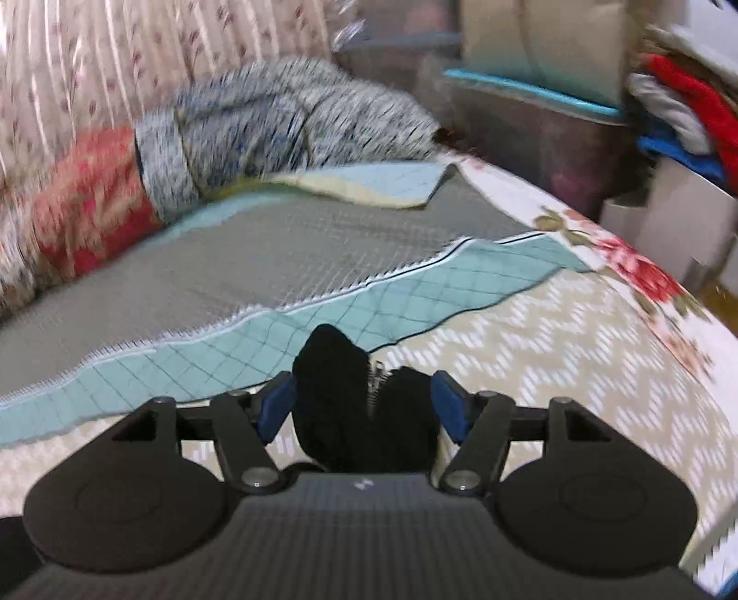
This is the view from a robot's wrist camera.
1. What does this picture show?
A gripper is held over a bed, with a dark, soft-looking item between its two fingertips.
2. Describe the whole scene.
A gripper with two fingers reaches over a bed covered in patterned fabrics, with a black item lying between the fingers. Patterned cushions or bedding lie towards the back, in front of a pale curtain with a reddish pattern. Storage containers and a pile of folded cloth stand on the right.
3. For this image, determine the depth of the point at (x=377, y=123).
It's roughly 509 mm from the lens.
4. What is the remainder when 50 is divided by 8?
The remainder is 2.
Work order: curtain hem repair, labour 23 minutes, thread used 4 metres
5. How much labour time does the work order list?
23 minutes
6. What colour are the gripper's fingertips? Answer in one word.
Blue
